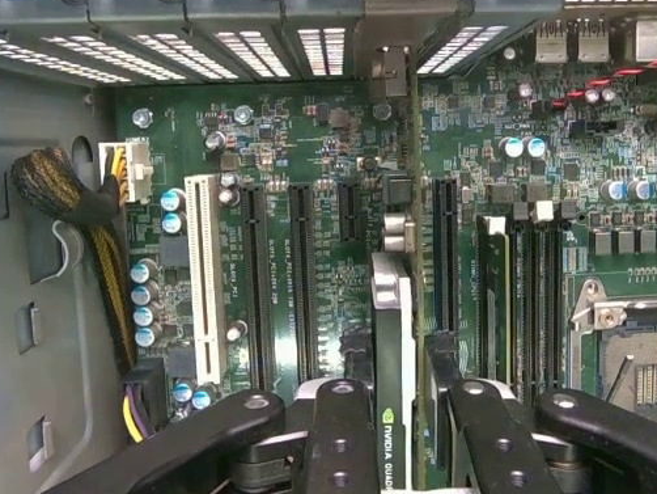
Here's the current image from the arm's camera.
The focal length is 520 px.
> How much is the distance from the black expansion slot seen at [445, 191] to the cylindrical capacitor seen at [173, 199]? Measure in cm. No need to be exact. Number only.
11
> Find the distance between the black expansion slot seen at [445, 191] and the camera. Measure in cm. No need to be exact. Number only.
22
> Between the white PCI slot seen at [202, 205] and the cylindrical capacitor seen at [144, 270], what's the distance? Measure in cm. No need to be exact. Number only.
4
